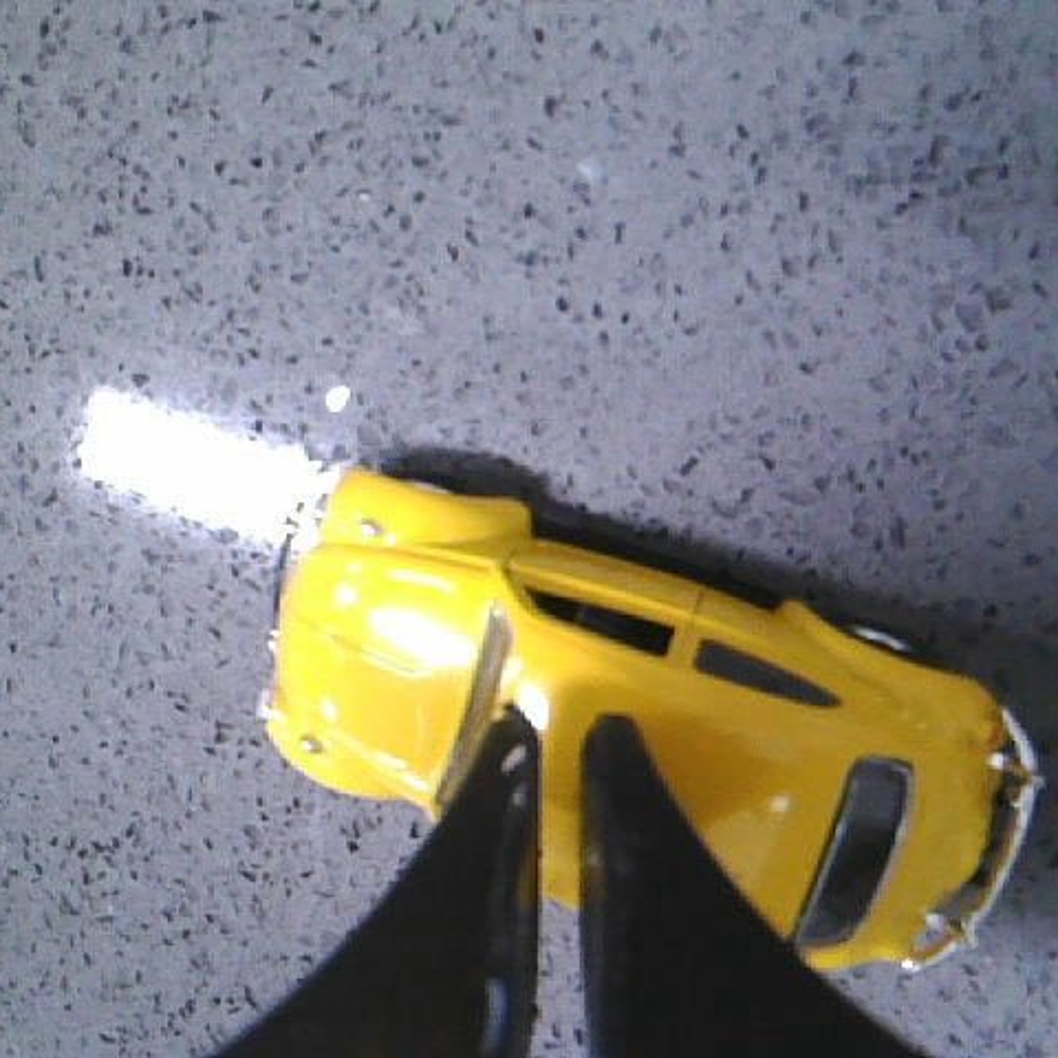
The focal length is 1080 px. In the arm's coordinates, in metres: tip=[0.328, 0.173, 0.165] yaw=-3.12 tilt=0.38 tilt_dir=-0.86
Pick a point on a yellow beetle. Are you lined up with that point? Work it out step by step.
Yellow beetle: at (858, 783)
Going straight down, the gripper lands at: (631, 686)
Gap right in the picture ≈ 0.032 m
Gap up in the picture ≈ -0.003 m
Picture right, in the arm's axes = (cos(yaw), sin(yaw)) = (cos(-3.12), sin(-3.12)) = (-1.000, -0.022)
Picture up, in the arm's axes = (-sin(yaw), cos(yaw)) = (0.022, -1.000)
Move = gap right · picture right + gap up · picture up = 0.032 · (-1.000, -0.022) + (-0.003) · (0.022, -1.000) = (-0.032, 0.002) m
Target = tip + move = (0.328, 0.173) + (-0.032, 0.002) = (0.296, 0.175) m
Length of the move = √((-0.032)² + 0.002²) = 0.032 m
Lined up (within 0.02 m)? 0.032 ≥ 0.02, so no
